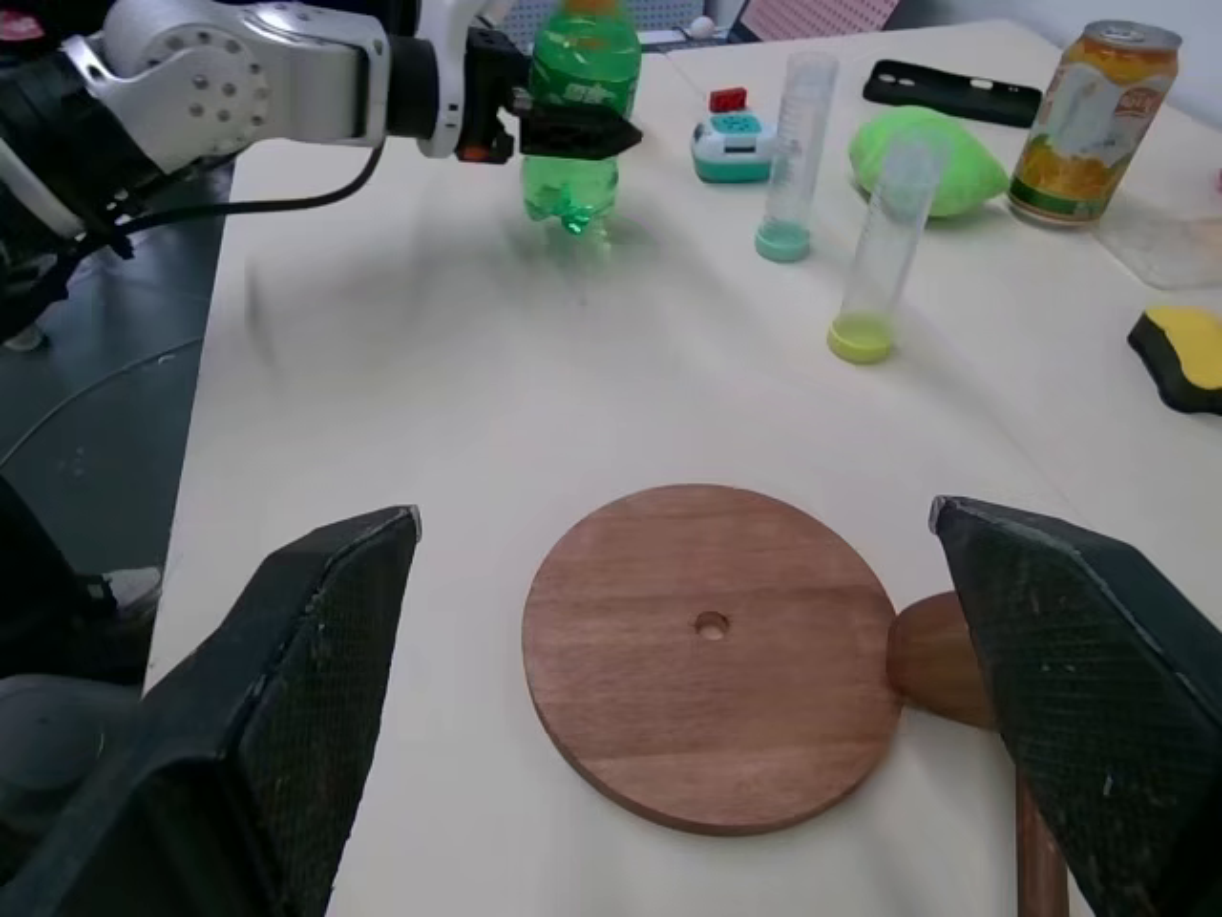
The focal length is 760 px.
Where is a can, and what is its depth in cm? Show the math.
Pixel: (1079, 119)
Edge pixels: (1045, 97), (1139, 144)
Size in the image = sqrt((1139 - 1045)^2 + (144 - 97)^2) = 105 px
True size ≈ 6.4 cm
Depth = focal length * true size / size in the image = 760 * 6.4 / 105 = 46.3 cm
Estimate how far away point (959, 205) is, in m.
0.50
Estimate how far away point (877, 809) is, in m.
0.24
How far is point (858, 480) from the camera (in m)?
0.34
